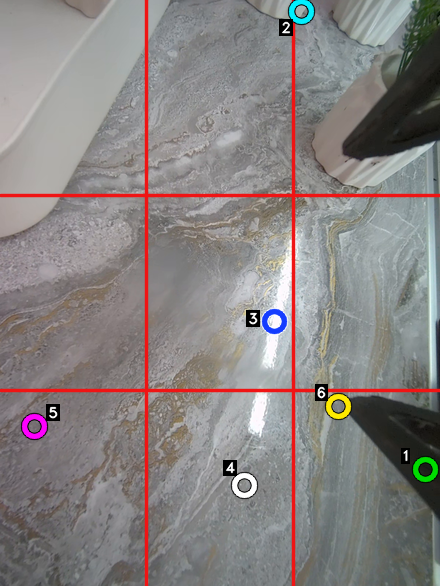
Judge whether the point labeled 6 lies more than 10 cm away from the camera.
yes
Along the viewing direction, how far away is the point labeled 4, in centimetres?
17.5
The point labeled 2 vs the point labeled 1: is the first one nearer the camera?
no
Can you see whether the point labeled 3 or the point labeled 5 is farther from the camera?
point labeled 3
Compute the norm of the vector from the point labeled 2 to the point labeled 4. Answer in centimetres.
52.4
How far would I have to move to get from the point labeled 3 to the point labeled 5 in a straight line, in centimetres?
16.6
